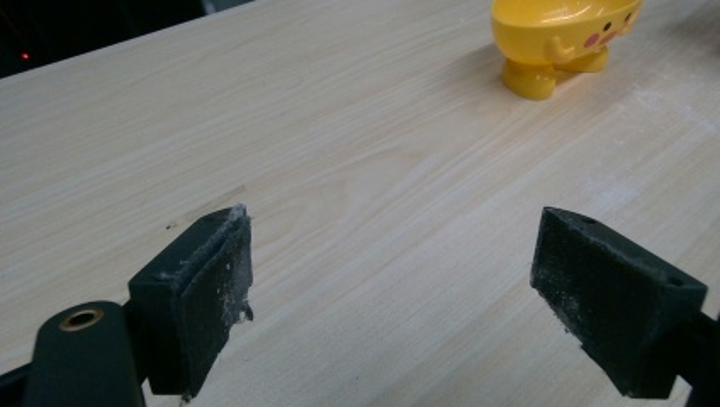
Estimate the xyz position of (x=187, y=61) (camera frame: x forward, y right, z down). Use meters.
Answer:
(0.360, -0.169, -0.140)

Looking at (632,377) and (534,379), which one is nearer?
(632,377)

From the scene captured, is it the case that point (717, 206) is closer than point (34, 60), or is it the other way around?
point (717, 206)

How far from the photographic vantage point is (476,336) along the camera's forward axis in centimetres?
16.5

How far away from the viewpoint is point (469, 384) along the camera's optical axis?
6.02 inches

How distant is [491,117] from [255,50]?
24.0 centimetres

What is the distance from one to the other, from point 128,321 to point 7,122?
1.221ft

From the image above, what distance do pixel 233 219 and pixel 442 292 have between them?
4.93 inches

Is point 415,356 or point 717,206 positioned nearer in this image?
point 415,356

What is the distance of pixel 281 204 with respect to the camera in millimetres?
227

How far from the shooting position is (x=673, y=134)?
0.24 m

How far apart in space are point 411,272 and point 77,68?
15.72 inches

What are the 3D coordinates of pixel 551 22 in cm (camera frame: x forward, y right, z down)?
(22.6, 11.8, -11.2)

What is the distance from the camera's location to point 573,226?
0.274 feet

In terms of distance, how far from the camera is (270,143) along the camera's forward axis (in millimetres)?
266

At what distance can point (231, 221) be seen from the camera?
0.276 ft

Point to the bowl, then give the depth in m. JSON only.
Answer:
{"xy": [561, 39], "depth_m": 0.234}

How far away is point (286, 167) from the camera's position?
9.79 inches
